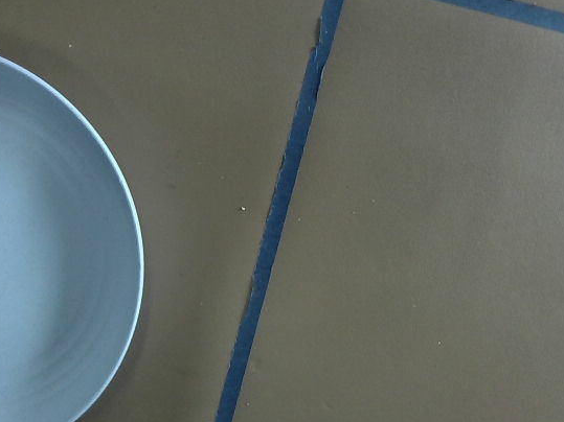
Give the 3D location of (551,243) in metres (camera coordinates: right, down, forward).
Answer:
(0.152, 0.019, 0.277)

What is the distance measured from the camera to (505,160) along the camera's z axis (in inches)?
10.68

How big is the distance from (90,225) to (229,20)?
13.7 centimetres

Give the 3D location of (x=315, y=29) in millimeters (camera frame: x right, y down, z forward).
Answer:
(18, -99, 263)

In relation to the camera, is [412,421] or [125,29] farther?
[412,421]

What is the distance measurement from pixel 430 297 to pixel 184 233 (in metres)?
0.146

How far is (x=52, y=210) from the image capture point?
26.9 centimetres

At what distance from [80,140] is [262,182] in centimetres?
10.1

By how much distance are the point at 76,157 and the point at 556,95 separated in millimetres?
264

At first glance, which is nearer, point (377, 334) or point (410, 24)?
point (410, 24)

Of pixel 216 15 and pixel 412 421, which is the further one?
pixel 412 421

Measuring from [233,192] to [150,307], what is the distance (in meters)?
0.084

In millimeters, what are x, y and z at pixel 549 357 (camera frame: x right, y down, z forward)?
(155, 85, 285)

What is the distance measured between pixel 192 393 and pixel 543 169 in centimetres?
23.8

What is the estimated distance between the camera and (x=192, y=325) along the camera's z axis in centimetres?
28.2

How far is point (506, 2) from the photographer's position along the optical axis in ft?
0.857

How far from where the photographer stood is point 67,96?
26.6 cm

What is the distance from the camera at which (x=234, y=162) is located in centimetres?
27.1

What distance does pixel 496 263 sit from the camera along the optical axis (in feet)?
0.913

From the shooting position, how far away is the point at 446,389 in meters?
0.287

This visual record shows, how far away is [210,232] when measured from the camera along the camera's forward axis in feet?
0.905
